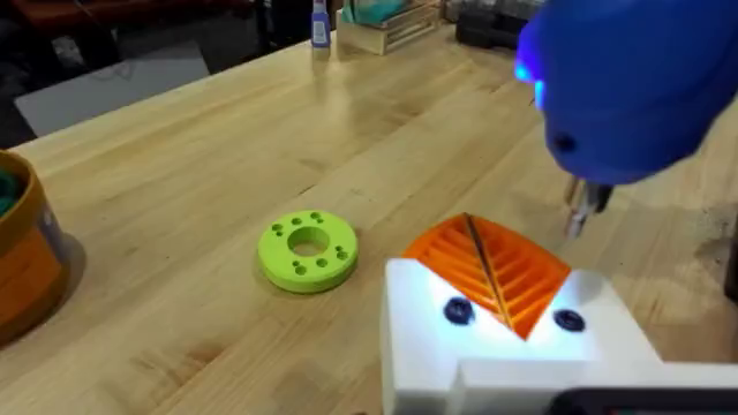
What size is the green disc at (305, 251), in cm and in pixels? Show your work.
True span ≈ 8.6 cm
Endpoints: (258, 251), (356, 251)
Span in pixels = 356 - 258 = 98 px
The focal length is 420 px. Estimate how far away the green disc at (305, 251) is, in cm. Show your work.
Depth = focal length × true span / span in pixels = 420 × 8.6 / 98 = 36.9 cm
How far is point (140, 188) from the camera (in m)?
0.456
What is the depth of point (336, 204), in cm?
44.8
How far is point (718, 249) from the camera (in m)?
0.420
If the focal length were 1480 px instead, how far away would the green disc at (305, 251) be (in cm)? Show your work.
Depth = focal length × true span / span in pixels = 1480 × 8.6 / 98 = 129.9 cm
